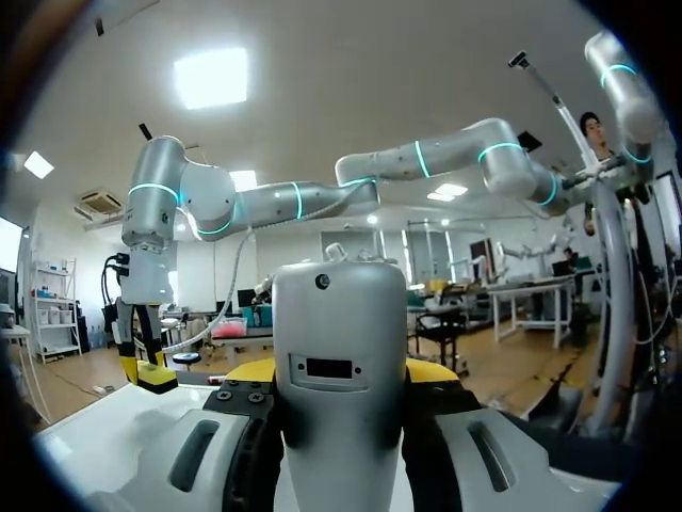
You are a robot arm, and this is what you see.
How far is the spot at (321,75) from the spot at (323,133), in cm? About 83 centimeters.
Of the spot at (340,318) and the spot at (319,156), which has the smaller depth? The spot at (340,318).
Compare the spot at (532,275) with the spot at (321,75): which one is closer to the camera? The spot at (321,75).
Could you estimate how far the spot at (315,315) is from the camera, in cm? About 7 centimeters.
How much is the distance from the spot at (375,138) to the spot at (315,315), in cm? About 274 centimeters.
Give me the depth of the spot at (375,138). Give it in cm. About 234 centimeters.
